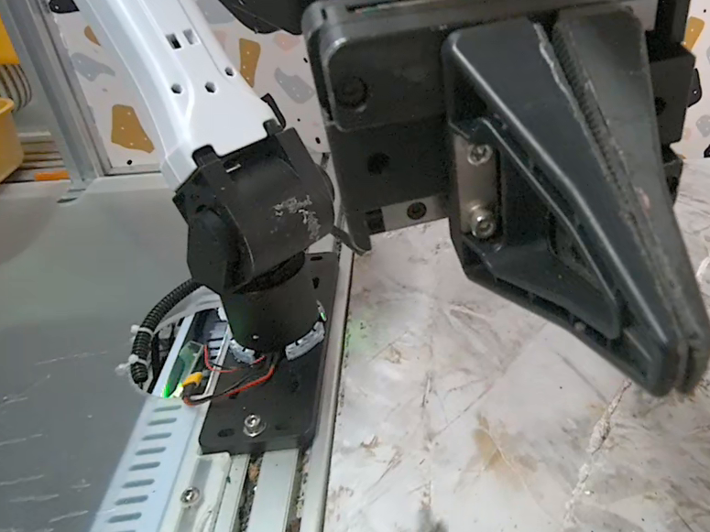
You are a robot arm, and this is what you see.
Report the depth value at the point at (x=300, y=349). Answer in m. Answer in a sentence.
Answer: The distance between the lens and the point at (x=300, y=349) is 0.477 metres.
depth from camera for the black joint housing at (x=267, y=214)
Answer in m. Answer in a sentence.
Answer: The black joint housing at (x=267, y=214) has a depth from the camera of 0.402 metres.
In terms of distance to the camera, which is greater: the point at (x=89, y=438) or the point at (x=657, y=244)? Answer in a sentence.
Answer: Of the point at (x=89, y=438) and the point at (x=657, y=244), the more remote from the camera is the point at (x=89, y=438).
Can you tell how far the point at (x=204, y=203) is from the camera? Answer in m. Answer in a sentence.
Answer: Measured from the camera, the point at (x=204, y=203) is 0.399 metres away.
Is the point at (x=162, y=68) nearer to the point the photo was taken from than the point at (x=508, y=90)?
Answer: Nope
